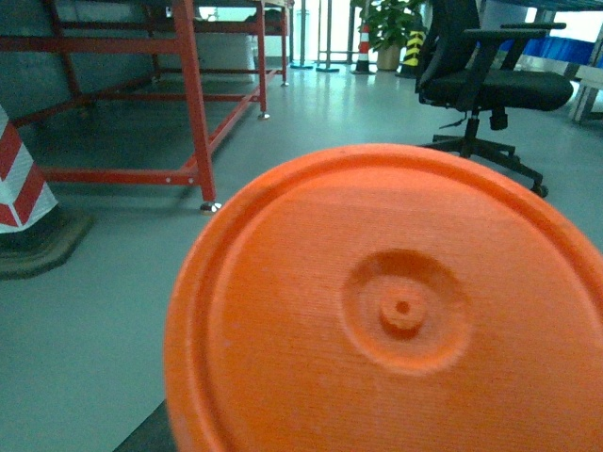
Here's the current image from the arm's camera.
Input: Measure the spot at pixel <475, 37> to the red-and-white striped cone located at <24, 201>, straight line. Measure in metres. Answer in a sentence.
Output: Measured in 3D, the distance from the spot at pixel <475, 37> to the red-and-white striped cone located at <24, 201> is 1.499 m.
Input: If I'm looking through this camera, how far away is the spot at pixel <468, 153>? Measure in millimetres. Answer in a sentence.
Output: The range from the camera to the spot at pixel <468, 153> is 1654 mm.
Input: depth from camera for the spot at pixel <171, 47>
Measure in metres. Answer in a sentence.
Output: Looking through the camera, the spot at pixel <171, 47> is about 1.096 m away.
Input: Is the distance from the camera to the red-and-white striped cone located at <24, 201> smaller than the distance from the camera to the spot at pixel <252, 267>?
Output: No
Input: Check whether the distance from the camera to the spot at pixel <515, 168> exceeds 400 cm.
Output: No
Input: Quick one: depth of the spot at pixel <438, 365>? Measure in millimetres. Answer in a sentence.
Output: The estimated depth of the spot at pixel <438, 365> from the camera is 74 mm.
